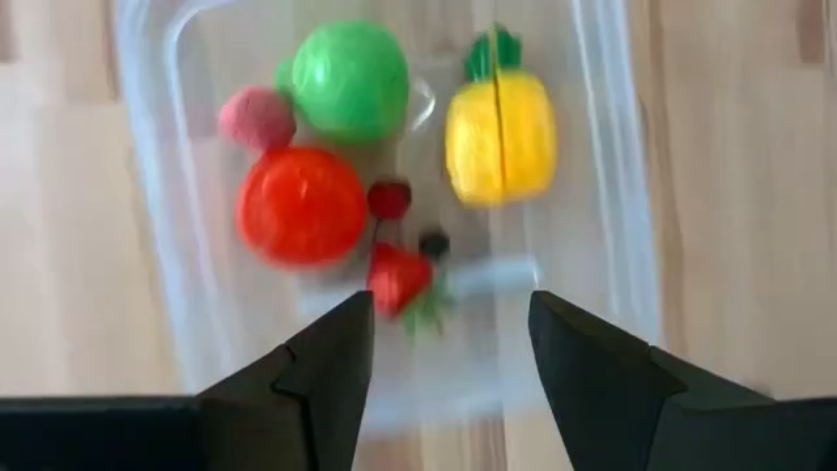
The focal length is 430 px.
If a sheet were pulled sideways across the picture so it covered the red tomato at pixel (302, 202) before the yellow fruit at pixel (500, 131), which side would it come from, left or right?
A. right
B. left
Answer:
B
To line the green ball at pixel (347, 79) up vertically with the yellow fruit at pixel (500, 131) in the picture, must the green ball at pixel (347, 79) slide to the left?
A. yes
B. no
Answer:
B
In a Cartesian frame with y pointing up over the image, would subtracting the y of the strawberry at pixel (395, 278) from the y of the green ball at pixel (347, 79) give a positive or negative number?
A. positive
B. negative
Answer:
A
If fog creeps into the image from the top edge, which of the red tomato at pixel (302, 202) or the yellow fruit at pixel (500, 131) is swallowed first?
A. the yellow fruit
B. the red tomato
Answer:
A
